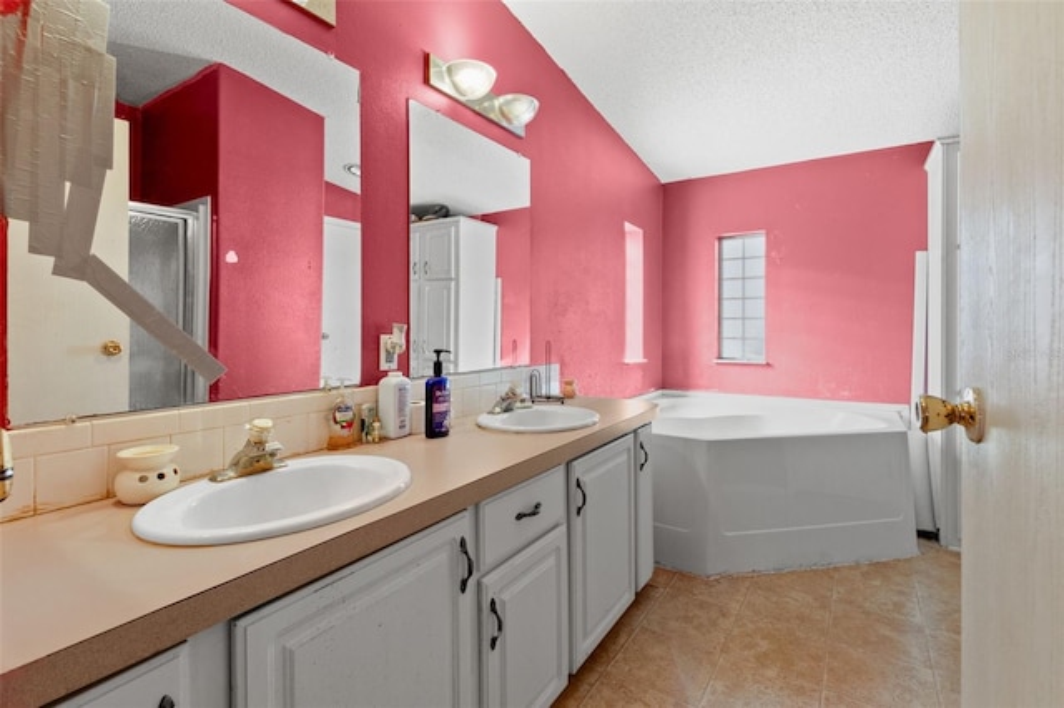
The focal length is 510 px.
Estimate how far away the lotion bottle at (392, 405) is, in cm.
150.9
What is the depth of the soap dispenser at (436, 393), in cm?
154.7
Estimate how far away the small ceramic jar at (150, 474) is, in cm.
95.2
